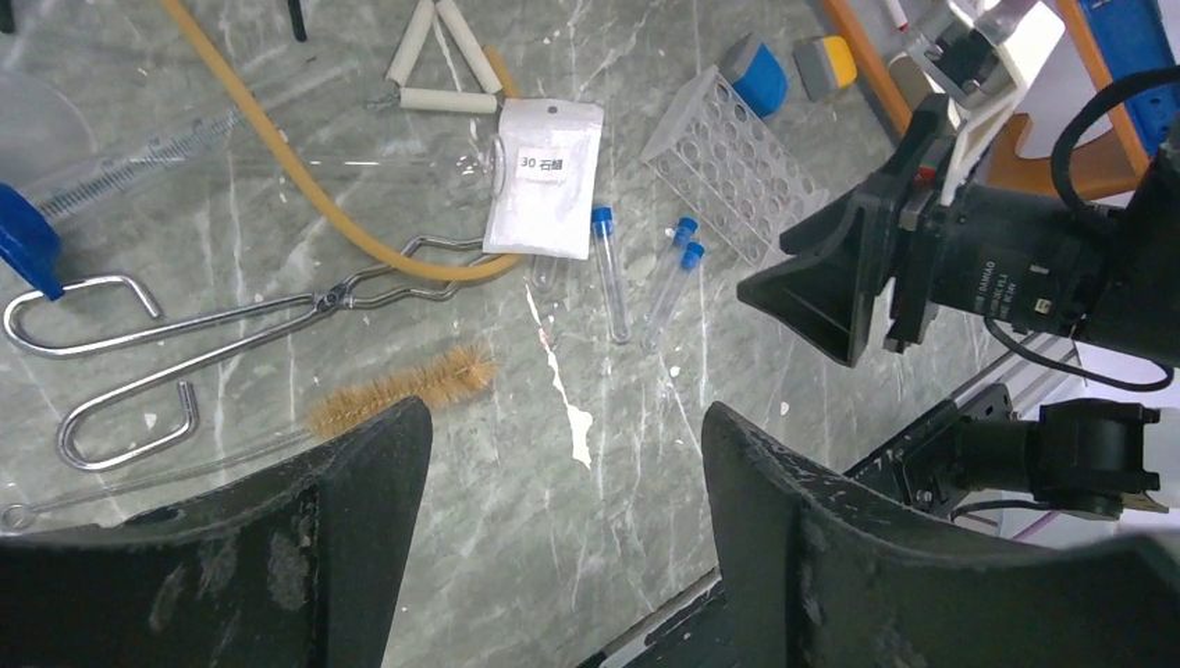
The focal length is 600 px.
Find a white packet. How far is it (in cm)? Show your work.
Position in the image: (551, 128)
Edges: (502, 174), (593, 184)
Size in the image = sqrt((593 - 502)**2 + (184 - 174)**2) = 92 px
True size ~ 5.2 cm
Depth = focal length * true size / size in the image = 600 * 5.2 / 92 = 33.9 cm
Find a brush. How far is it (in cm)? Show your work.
Position in the image: (457, 375)
Edges: (308, 427), (492, 362)
Size in the image = sqrt((492 - 308)**2 + (427 - 362)**2) = 195 px
True size ~ 9.2 cm
Depth = focal length * true size / size in the image = 600 * 9.2 / 195 = 28.3 cm
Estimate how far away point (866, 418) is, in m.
0.50
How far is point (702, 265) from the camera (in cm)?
42.5
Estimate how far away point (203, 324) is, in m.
0.27
